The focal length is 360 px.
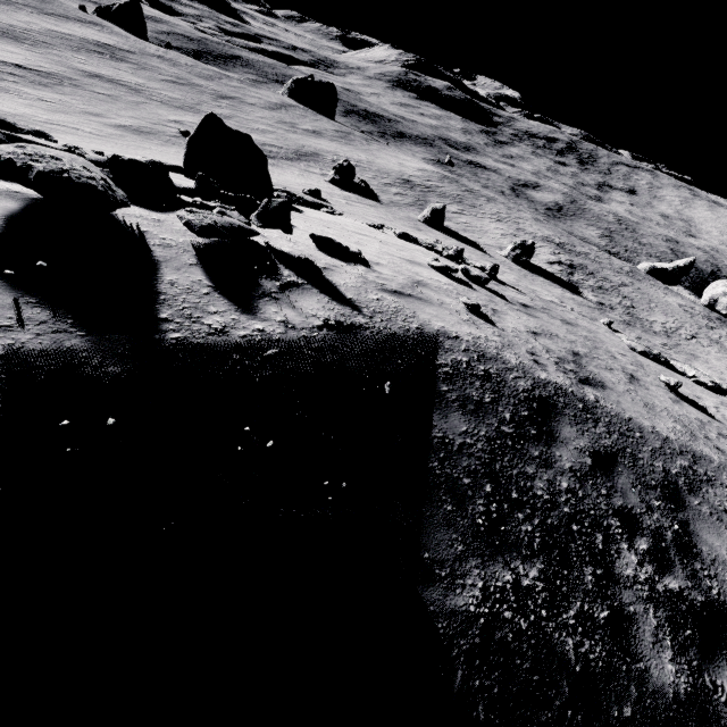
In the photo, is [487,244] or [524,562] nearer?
[524,562]

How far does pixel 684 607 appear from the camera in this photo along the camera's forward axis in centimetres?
381

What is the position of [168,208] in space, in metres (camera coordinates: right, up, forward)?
(-3.38, 2.69, 6.30)

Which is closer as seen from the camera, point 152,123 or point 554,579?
point 554,579

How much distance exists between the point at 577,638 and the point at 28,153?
285 inches

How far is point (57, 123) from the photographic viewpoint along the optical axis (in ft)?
88.5

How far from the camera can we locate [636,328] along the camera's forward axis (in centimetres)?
2816

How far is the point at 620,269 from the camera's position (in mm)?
49125

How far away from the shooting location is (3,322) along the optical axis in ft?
8.98

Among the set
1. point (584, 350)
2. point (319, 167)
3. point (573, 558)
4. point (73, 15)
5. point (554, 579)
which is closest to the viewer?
point (554, 579)

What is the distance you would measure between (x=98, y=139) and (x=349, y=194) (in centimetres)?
2013

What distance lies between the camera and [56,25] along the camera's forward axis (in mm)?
61156

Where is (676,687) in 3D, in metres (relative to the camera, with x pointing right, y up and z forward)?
(2.72, -2.82, 3.16)

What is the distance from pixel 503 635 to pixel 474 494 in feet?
4.04

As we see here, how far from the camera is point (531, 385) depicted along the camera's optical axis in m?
5.75

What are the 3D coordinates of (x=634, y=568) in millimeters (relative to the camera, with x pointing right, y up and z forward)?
(2968, -2246, 3982)

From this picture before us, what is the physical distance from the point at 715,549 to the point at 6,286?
8246mm

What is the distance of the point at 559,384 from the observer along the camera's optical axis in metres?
6.09

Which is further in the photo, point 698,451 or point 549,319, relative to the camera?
point 549,319

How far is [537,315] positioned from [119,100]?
50.9 m

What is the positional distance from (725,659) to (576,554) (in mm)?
1516

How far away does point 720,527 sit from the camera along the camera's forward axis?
16.5 feet

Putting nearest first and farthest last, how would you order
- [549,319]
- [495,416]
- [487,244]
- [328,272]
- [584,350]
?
1. [495,416]
2. [328,272]
3. [584,350]
4. [549,319]
5. [487,244]
